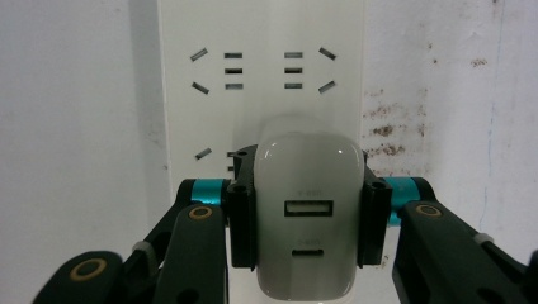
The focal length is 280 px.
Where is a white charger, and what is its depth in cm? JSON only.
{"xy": [311, 222], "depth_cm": 7.9}
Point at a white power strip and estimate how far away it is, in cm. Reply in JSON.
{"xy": [259, 76], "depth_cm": 11.6}
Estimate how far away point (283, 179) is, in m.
0.08
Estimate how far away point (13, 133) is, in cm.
14.7
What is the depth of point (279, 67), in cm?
11.6
